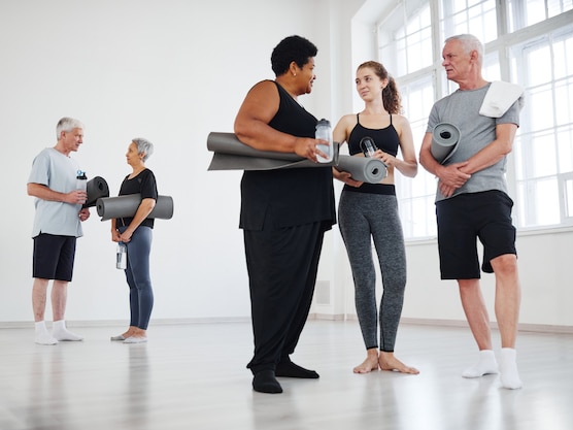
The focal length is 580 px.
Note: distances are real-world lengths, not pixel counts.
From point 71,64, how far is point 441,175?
489 centimetres

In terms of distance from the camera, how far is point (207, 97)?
677 cm

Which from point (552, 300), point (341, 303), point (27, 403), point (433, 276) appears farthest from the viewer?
point (341, 303)

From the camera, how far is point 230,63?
696cm

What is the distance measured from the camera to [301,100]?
24.6 feet

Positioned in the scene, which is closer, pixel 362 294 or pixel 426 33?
pixel 362 294

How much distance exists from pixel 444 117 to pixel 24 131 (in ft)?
15.2

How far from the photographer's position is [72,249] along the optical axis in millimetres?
4041

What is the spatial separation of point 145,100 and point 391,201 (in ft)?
14.9

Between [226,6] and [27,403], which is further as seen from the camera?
[226,6]

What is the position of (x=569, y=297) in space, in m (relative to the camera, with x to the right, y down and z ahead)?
(2.17, 0.63, 4.52)

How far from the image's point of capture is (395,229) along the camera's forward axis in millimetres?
2502

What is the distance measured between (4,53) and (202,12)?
2257 mm

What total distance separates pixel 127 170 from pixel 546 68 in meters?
4.18

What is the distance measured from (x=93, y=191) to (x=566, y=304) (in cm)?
363

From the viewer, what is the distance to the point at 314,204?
2.09 metres

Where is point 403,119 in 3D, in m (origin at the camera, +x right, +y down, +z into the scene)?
(0.53, -0.44, 2.67)

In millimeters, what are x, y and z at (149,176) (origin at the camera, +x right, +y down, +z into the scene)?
(-953, -266, 4049)

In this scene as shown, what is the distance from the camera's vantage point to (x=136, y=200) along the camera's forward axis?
397 cm

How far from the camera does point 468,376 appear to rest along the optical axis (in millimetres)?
2277

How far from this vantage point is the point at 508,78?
5424 millimetres

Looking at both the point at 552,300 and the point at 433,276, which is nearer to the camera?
the point at 552,300

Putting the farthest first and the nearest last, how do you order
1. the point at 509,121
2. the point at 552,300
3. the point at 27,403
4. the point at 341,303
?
1. the point at 341,303
2. the point at 552,300
3. the point at 509,121
4. the point at 27,403
